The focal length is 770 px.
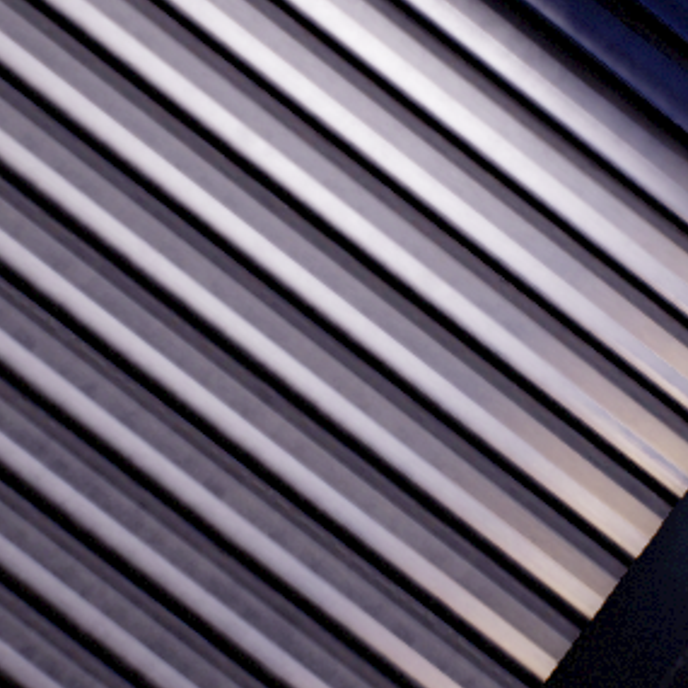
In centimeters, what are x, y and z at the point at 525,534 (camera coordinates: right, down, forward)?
(33, 34, 138)

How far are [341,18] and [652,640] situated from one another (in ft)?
3.84

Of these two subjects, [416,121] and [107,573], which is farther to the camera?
[107,573]

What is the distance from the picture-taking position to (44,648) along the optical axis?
1.50 m

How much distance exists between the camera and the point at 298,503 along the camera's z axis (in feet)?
4.70

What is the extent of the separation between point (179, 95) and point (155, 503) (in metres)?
0.73

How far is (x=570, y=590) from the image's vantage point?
4.50 feet

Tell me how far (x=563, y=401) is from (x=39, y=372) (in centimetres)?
93

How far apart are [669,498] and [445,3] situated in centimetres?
100

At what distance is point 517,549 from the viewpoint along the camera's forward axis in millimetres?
1382

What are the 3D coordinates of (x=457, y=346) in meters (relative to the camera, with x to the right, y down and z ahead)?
(0.21, 0.00, 1.39)

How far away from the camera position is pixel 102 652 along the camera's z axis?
4.88 feet

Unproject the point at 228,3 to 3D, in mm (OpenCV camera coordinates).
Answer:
(-201, -624, 1427)

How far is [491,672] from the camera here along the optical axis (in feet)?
4.57

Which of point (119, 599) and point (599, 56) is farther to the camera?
point (119, 599)

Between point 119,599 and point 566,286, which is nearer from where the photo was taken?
point 566,286

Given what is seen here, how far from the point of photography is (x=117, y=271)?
1466 millimetres

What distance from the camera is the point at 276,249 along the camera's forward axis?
1426mm

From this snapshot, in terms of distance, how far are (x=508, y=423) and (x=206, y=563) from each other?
0.58 m

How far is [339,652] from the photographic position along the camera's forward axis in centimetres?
143

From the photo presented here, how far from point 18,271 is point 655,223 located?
1.15 metres
